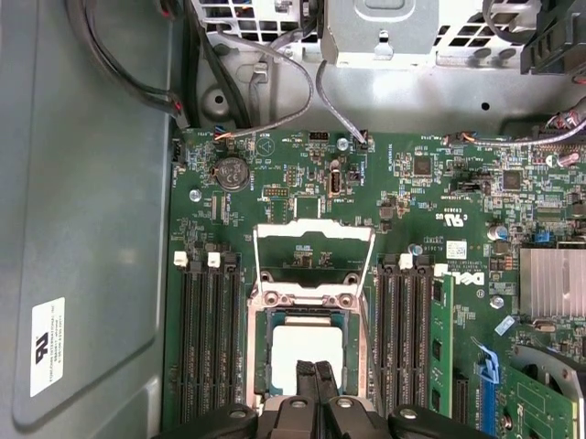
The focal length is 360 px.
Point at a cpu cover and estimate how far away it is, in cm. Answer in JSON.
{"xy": [314, 228], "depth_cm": 17.9}
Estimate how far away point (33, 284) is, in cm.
11.7
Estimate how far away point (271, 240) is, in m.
0.233
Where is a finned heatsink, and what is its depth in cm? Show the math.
Position in the image: (551, 282)
Edge pixels: (552, 249), (552, 316)
Size in the image = 316 - 249 = 67 px
Physical size ≈ 4.2 cm
Distance from the camera = focal length · physical size / size in the image = 360 · 4.2 / 67 = 22.6 cm
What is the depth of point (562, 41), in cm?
16.3
